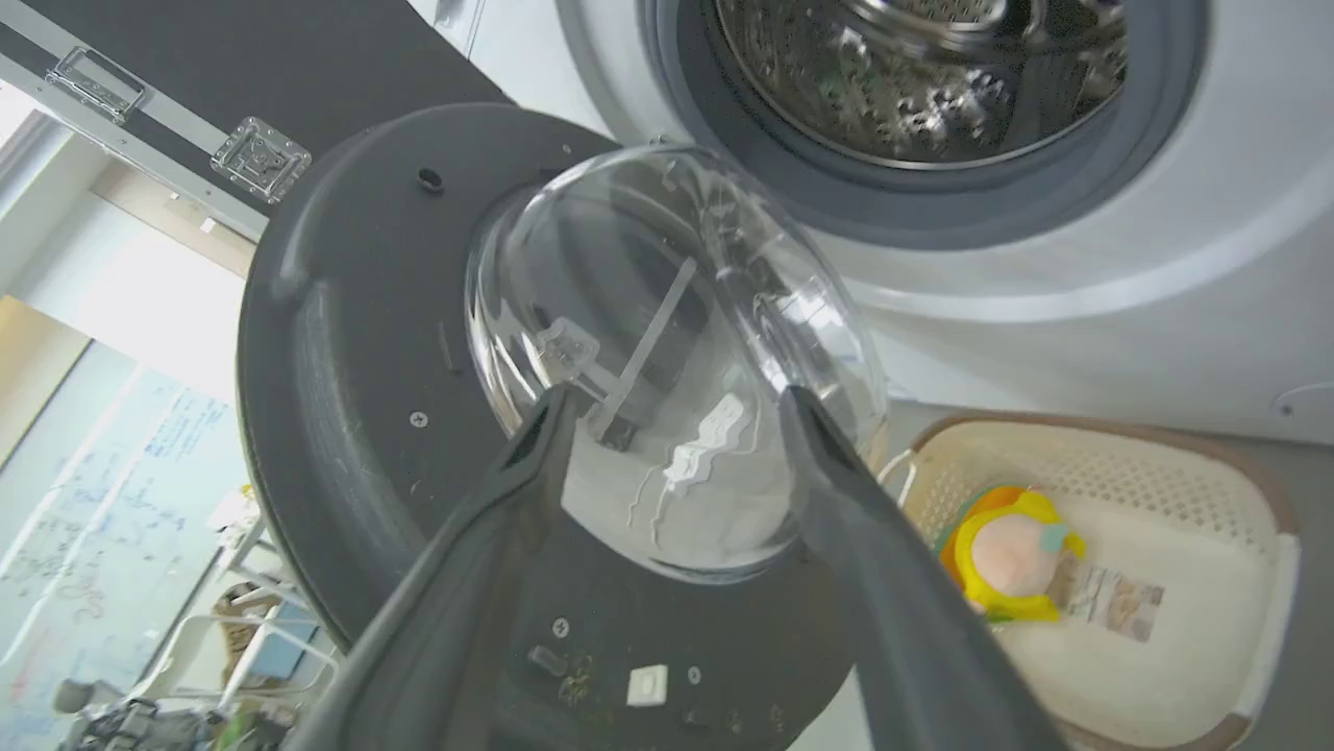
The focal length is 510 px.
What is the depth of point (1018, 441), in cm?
50.3
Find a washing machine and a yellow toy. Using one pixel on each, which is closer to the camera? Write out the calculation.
Washing machine: pixel (1058, 201), depth ~ 33.9 cm
Yellow toy: pixel (1007, 543), depth ~ 44.0 cm
Comparison: 33.9 < 44.0
Closer: washing machine
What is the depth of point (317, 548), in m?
0.182
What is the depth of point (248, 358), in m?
0.192
